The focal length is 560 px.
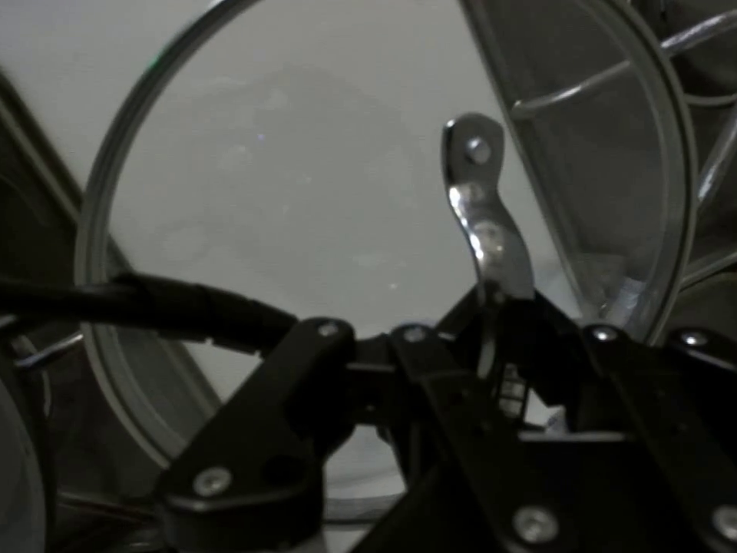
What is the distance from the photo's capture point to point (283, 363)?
11.6cm

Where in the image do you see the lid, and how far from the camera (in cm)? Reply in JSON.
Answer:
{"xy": [278, 193], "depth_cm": 24.5}

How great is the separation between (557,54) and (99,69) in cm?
18.8

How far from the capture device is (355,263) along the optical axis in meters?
0.255

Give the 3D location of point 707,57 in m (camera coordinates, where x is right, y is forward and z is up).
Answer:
(0.147, 0.237, 0.096)

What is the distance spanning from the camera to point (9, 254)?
24.5 cm

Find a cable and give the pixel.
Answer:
(201,307)

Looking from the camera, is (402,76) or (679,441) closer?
(679,441)

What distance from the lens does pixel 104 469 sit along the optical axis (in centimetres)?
27.4

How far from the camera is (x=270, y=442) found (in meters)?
0.092

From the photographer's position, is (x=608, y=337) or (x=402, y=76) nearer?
(x=608, y=337)

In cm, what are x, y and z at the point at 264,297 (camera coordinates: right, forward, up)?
(-4.6, 25.6, -0.9)

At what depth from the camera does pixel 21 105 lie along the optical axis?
230mm

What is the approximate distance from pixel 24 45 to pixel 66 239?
7.6 cm

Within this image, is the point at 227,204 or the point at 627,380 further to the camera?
the point at 227,204

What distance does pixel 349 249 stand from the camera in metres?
0.253

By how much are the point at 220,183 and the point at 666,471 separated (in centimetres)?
20.6

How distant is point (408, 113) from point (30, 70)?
5.84 inches

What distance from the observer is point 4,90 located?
22.8 centimetres
